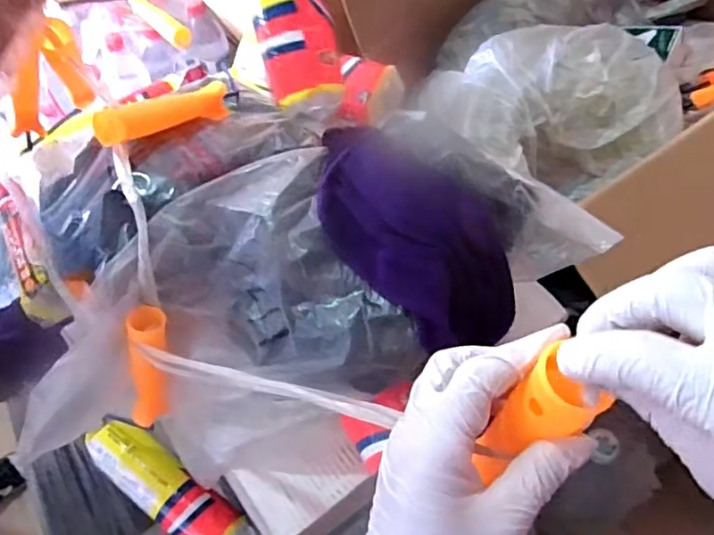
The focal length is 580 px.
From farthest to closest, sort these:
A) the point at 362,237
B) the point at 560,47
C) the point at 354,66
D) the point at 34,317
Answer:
the point at 560,47 → the point at 354,66 → the point at 34,317 → the point at 362,237

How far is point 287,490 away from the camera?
51.8 cm

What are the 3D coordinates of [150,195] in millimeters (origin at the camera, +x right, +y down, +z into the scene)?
(-196, -68, 548)

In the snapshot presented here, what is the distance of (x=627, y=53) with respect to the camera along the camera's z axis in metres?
0.843

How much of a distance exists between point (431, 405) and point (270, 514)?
317 mm

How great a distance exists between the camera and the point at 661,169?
79.6 centimetres

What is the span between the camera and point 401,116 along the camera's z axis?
572mm

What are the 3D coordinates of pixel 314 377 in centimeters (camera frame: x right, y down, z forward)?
(-3.6, 9.2, 48.7)

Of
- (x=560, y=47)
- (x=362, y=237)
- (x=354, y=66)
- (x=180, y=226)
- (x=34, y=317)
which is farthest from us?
(x=560, y=47)

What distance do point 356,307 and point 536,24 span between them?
0.628m

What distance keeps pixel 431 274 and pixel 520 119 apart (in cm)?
39.1

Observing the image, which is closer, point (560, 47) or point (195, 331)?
point (195, 331)

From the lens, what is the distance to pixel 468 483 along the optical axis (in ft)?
0.841

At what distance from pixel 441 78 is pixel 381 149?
40.1cm

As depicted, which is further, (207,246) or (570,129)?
(570,129)

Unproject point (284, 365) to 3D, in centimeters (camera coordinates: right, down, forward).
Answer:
(-6.3, 8.4, 50.0)

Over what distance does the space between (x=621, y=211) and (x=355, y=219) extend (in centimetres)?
49.7

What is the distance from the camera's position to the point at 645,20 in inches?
37.81

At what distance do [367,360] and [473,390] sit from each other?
221mm

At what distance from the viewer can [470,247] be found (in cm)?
51.0

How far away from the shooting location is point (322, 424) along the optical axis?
0.526 m

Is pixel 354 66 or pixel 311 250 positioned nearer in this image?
pixel 311 250

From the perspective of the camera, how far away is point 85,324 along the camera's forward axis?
521mm
